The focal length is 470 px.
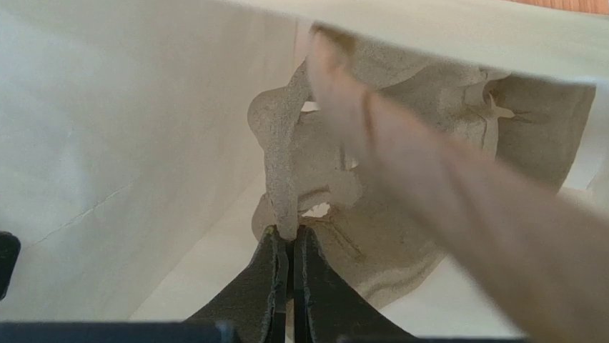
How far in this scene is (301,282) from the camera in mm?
97

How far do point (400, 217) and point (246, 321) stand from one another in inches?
4.35

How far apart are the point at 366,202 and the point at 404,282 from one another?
0.107 ft

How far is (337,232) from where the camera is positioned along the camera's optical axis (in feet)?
0.54

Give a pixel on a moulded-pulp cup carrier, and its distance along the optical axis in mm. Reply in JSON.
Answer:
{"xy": [315, 167], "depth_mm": 152}

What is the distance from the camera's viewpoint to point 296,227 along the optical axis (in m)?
0.13

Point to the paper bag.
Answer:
[45, 113]

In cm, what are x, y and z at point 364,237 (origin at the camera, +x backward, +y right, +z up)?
(-16.8, 2.1, -2.4)

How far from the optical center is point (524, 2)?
294 millimetres

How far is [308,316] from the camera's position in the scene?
0.08 m

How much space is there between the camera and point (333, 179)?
6.27 inches

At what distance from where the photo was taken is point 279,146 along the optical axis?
124mm

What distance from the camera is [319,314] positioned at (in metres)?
0.08

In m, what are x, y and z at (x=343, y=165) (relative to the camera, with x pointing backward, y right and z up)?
(-0.162, 0.013, 0.002)
